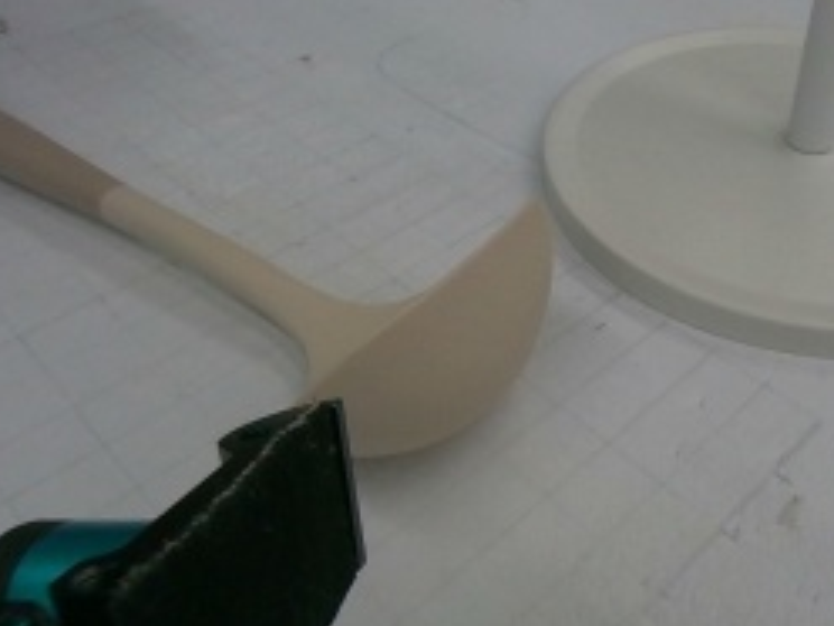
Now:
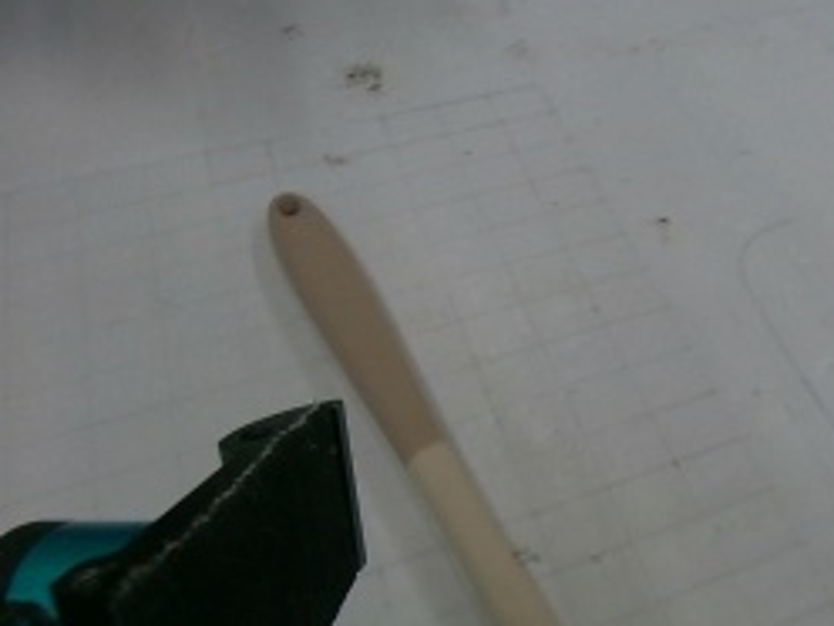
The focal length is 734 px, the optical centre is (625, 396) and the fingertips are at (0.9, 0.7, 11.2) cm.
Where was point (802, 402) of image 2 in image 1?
[447, 125]
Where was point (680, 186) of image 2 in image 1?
[314, 38]
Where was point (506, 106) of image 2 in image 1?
[138, 21]
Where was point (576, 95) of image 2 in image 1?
[204, 5]
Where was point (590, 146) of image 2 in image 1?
[225, 31]
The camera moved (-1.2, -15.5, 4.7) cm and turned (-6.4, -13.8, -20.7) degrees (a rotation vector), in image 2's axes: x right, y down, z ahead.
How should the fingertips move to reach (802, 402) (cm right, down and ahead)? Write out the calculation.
Same point in image 1: (447, 125)
Lens distortion: small
Corrected for the turn = (447, 125) rotated by (6.4, 13.8, 20.7) degrees = (745, 17)
Shift in y = 17 - 402 = -385 px
Pixels from centre = 17 - 396 = -379 px
Depth = (focal length * move down - pixels from centre * move ahead) / shift = (734 * (-15.5) - (-379) * 4.7) / (-385) = (-11377 - (-1781.3)) / (-385) = -9595.7 / (-385) = 24.9 cm
Right of the camera = (x - centre x) * depth / focal length = (802 - 625) * 24.9 / 734 = 6.0 cm
Down from the camera = (y - centre y) * depth / focal length = (402 - 396) * 24.9 / 734 = 0.2 cm
From the fingertips = (right, down, depth) - fingertips = (6.0, 0.2, 24.9) - (0.9, 0.7, 11.2) = (5.1, -0.5, 13.7) cm
Would closing now pinch that exact spot? no
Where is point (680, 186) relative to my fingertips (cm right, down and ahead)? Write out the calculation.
Same point in image 1: (314, 38)
Lens distortion: small
Corrected for the turn = (314, 38) rotated by (6.4, 13.8, 20.7) degrees = (649, -106)
Shift in y = -106 - 186 = -292 px
Pixels from centre = -106 - 396 = -502 px
Depth = (focal length * move down - pixels from centre * move ahead) / shift = (734 * (-15.5) - (-502) * 4.7) / (-292) = (-11377 - (-2359.4)) / (-292) = -9017.6 / (-292) = 30.9 cm
Right of the camera = (x - centre x) * depth / focal length = (680 - 625) * 30.9 / 734 = 2.3 cm
Down from the camera = (y - centre y) * depth / focal length = (186 - 396) * 30.9 / 734 = -8.8 cm
From the fingertips = (right, down, depth) - fingertips = (2.3, -8.8, 30.9) - (0.9, 0.7, 11.2) = (1.4, -9.5, 19.7) cm
Would closing now pinch that exact spot? no
